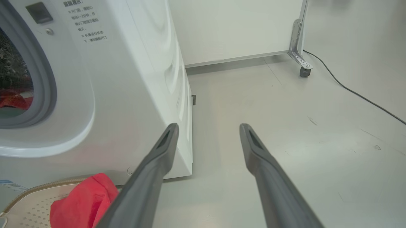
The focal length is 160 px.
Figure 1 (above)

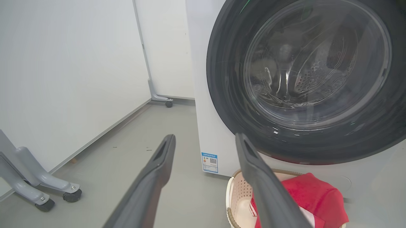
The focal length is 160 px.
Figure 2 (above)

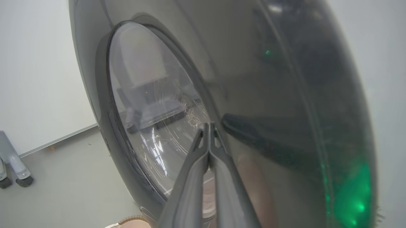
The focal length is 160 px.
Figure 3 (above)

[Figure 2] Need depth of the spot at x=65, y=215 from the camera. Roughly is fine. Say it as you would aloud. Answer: Five hundred twenty millimetres
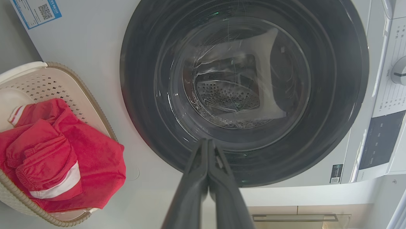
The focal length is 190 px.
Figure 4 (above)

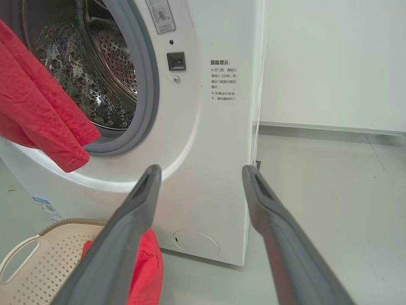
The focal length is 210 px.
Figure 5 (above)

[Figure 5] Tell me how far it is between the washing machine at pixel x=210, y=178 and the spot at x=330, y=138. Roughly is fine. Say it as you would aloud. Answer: Seven hundred fifty-four millimetres
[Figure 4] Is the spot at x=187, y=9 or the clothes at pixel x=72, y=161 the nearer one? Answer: The spot at x=187, y=9
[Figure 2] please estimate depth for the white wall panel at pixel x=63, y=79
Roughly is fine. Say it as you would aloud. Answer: Six hundred thirteen millimetres
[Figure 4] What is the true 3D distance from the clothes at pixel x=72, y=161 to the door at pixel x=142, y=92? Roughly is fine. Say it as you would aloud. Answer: Two hundred three millimetres
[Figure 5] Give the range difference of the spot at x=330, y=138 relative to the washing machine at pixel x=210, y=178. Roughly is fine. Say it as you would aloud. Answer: Five hundred fifty-four millimetres
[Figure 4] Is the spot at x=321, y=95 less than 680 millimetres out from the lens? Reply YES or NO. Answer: YES
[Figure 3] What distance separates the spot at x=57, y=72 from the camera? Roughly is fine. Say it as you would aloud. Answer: Seven hundred nine millimetres
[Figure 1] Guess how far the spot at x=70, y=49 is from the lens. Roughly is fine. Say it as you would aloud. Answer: One hundred ninety-eight millimetres
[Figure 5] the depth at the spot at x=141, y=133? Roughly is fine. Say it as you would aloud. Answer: Three hundred twelve millimetres
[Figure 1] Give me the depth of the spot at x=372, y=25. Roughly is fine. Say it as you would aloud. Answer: One thousand twenty-two millimetres
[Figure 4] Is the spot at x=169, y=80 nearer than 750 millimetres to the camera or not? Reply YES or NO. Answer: YES
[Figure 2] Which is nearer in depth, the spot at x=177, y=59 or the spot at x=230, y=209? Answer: The spot at x=230, y=209
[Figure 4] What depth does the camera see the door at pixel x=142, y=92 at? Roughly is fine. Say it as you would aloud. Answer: Three hundred fifty-six millimetres
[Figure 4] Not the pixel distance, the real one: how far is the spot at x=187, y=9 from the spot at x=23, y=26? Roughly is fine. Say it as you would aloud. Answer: Three hundred fourteen millimetres
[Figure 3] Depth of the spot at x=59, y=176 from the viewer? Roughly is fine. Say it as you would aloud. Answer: Six hundred ninety-three millimetres
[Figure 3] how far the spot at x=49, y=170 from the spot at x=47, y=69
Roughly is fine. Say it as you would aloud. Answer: Four hundred seventy-five millimetres
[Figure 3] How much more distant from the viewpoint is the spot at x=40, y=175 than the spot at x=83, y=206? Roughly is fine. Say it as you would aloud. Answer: One hundred thirty-two millimetres
